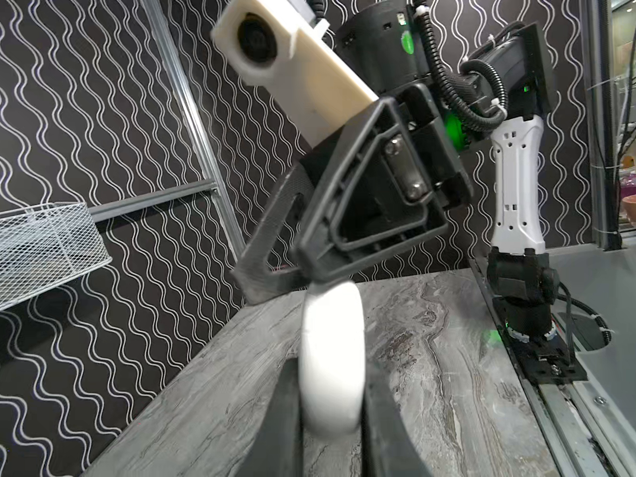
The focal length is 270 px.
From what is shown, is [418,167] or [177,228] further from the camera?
[177,228]

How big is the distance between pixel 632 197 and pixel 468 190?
0.82 metres

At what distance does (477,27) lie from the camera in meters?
0.54

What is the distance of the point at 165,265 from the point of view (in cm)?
75.3

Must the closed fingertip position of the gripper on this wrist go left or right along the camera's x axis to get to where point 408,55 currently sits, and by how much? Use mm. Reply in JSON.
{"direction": "right", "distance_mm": 61}

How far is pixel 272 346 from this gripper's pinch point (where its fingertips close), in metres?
0.62

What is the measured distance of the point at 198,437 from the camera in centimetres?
49.3

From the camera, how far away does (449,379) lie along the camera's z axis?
16.68 inches

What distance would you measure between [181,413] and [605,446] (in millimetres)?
655

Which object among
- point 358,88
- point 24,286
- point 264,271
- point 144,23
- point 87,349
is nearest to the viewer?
point 264,271

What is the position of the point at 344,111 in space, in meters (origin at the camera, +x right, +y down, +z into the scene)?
(0.015, -0.065, 0.143)

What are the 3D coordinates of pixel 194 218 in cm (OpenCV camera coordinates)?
(-38.1, -6.0, 86.2)

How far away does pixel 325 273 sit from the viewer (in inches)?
3.43

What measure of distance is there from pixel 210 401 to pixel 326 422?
1.939 feet

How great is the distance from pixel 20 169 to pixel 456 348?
0.86 meters

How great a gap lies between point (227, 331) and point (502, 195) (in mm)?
756

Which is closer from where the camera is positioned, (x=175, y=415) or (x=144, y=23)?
(x=175, y=415)

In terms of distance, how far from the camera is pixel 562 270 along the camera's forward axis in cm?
55.6

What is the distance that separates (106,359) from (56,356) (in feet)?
0.28

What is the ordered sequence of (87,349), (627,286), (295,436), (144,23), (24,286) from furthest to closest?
(144,23) > (87,349) > (627,286) > (24,286) > (295,436)

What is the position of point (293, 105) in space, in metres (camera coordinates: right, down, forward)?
(-0.013, -0.070, 0.148)

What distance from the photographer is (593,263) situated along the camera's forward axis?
0.54m

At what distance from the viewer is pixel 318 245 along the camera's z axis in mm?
87

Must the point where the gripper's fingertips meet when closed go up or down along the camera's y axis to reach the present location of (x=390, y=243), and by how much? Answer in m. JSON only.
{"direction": "up", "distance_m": 0.044}

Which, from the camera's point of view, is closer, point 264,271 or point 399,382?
point 264,271

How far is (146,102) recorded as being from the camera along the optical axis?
768 millimetres

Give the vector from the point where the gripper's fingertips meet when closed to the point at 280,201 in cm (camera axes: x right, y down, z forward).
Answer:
(-2.4, -6.3, 3.7)
